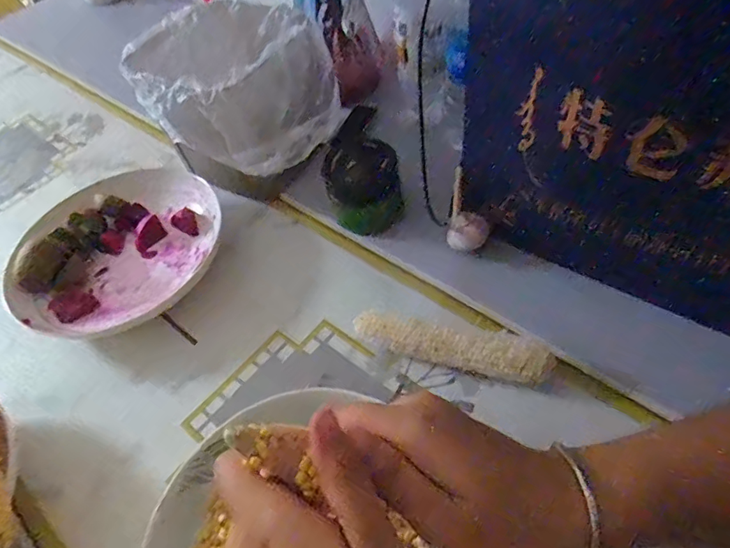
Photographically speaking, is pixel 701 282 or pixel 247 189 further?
pixel 247 189

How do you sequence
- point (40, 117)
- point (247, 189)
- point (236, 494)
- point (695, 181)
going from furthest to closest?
point (40, 117), point (247, 189), point (695, 181), point (236, 494)

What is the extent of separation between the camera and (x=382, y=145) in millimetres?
474

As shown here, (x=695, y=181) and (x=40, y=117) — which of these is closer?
(x=695, y=181)

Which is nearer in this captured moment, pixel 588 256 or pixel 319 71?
pixel 588 256

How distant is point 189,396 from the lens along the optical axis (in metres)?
0.413

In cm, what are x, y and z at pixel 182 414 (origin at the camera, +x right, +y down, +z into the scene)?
(-14.8, 11.4, 40.4)

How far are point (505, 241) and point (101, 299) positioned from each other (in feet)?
1.256

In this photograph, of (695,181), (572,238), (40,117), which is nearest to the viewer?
(695,181)

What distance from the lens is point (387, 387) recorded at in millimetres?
392

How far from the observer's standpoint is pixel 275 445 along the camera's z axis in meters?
0.219

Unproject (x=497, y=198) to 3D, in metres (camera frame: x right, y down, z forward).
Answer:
(0.112, -0.064, 0.411)

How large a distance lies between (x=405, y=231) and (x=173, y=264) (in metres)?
0.233

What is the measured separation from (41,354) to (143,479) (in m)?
0.181

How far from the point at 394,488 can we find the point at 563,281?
0.906ft

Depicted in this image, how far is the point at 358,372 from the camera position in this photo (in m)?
0.404

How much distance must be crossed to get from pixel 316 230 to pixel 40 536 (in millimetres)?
330

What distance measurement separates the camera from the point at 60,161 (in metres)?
0.641

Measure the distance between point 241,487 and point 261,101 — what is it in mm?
349

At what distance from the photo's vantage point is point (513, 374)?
36.3 centimetres

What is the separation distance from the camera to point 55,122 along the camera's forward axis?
70.7cm

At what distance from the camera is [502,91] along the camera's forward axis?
0.348 m

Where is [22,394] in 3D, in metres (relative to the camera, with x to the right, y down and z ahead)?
(-0.300, 0.106, 0.442)
